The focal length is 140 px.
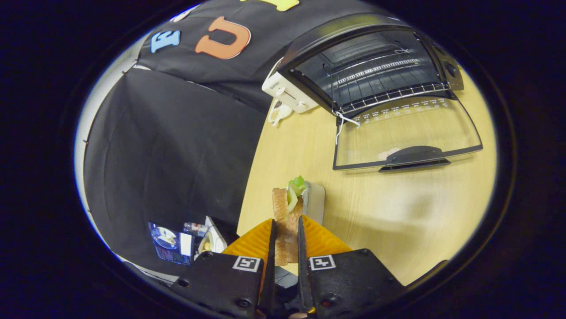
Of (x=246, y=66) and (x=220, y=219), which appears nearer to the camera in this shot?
(x=246, y=66)

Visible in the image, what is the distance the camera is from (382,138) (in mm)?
226

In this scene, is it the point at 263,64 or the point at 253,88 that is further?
the point at 253,88

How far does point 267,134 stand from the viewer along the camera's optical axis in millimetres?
578

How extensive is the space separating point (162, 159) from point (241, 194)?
0.61 m

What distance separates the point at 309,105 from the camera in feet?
1.23

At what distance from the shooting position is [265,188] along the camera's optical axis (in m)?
0.46

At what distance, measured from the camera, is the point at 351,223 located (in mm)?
219

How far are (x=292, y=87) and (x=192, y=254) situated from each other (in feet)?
4.42

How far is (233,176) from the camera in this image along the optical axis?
0.91 meters

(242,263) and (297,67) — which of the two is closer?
(242,263)

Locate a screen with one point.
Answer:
(170,241)

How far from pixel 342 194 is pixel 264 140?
419mm

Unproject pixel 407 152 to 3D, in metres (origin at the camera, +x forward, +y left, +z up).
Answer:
(0.150, -0.170, 0.021)

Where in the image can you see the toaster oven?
[367,66]

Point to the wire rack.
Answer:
[384, 95]

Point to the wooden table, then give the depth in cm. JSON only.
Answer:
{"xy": [398, 208], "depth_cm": 16.7}

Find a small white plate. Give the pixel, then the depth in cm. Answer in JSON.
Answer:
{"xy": [315, 201], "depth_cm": 24.4}

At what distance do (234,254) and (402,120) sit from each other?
1.070ft

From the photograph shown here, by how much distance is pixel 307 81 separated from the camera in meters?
0.20

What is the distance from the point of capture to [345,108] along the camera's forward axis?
0.24m

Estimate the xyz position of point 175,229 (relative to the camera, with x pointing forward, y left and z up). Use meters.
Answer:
(0.700, 0.802, -0.526)
